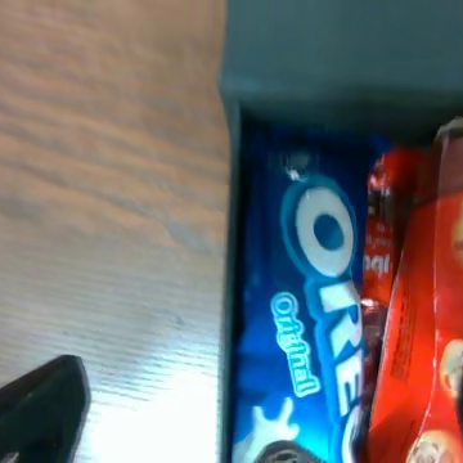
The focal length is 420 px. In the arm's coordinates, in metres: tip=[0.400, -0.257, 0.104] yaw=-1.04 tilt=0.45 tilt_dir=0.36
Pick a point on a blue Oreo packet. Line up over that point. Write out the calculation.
Blue Oreo packet: pixel (308, 165)
Where the gripper would land: (248, 297)
Error right in the image ≈ 0.021 m
Error up in the image ≈ 0.059 m
Image right, in the arm's axes = (cos(yaw), sin(yaw)) = (cos(-1.04), sin(-1.04)) = (0.506, -0.862)
Image up, in the arm's axes = (-sin(yaw), cos(yaw)) = (0.862, 0.506)
Move = error right × image right + error up × image up = 0.021 × (0.506, -0.862) + 0.059 × (0.862, 0.506) = (0.061, 0.012) m
Goal = tip + move = (0.400, -0.257) + (0.061, 0.012) = (0.461, -0.245) m
Distance to move = √(0.061² + 0.012²) = 0.062 m
Lined up to begin with (within 0.02 m)? 0.062 ≥ 0.02, so no
